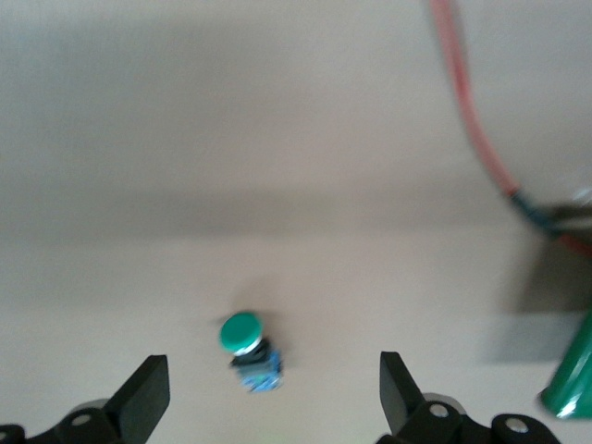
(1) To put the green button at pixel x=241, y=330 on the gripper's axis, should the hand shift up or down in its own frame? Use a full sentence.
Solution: In gripper coordinates, pointing straight at the green button at pixel x=241, y=330 requires the gripper to move down.
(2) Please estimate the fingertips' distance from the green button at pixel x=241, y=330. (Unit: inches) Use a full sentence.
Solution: The distance separating the green button at pixel x=241, y=330 from the fingertips is 6.2 inches.
